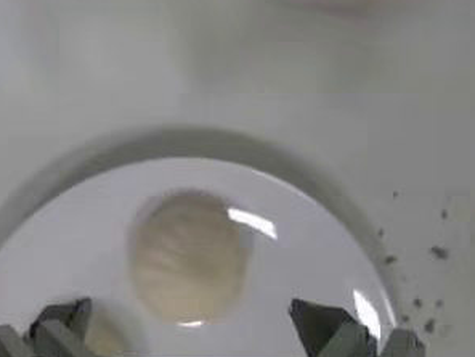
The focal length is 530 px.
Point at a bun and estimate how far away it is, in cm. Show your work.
Location: (191, 258)
Endpoints: (173, 322), (205, 195)
Size in the image = sqrt((205 - 173)**2 + (322 - 195)**2) = 131 px
Actual size ~ 8.8 cm
Distance from the camera = focal length * actual size / size in the image = 530 * 8.8 / 131 = 35.6 cm
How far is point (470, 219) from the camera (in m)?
0.407
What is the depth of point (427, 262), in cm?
40.2
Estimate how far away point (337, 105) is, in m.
0.395
